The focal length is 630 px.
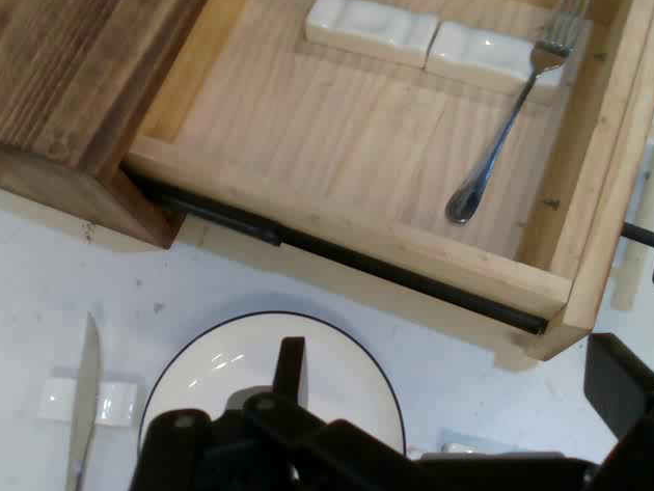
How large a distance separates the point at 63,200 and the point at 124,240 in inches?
2.22

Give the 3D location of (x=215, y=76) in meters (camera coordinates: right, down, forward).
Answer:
(-0.095, -0.145, 0.540)

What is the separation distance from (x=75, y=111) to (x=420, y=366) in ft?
0.97

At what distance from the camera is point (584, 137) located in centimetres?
41.1

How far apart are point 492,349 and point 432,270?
0.347ft

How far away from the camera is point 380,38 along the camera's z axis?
0.52m

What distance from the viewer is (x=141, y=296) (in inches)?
19.84

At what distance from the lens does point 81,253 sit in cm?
52.2

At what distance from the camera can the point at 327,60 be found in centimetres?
53.6

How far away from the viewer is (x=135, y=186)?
436 mm

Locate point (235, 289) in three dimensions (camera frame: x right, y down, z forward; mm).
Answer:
(-73, 35, 498)

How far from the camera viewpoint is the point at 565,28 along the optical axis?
514 mm

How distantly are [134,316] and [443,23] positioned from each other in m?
0.34

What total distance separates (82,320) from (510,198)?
13.65 inches

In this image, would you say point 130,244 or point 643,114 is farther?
point 130,244

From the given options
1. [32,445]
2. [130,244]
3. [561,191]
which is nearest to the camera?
[561,191]

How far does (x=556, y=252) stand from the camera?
1.215ft

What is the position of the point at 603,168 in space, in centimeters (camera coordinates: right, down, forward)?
(16.8, -4.7, 38.4)

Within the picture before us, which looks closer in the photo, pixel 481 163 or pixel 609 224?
pixel 609 224

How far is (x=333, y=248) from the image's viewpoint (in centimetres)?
42.2

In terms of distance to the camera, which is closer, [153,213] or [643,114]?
[643,114]

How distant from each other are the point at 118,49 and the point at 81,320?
0.703 ft

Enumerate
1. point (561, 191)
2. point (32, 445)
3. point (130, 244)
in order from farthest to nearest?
1. point (130, 244)
2. point (32, 445)
3. point (561, 191)
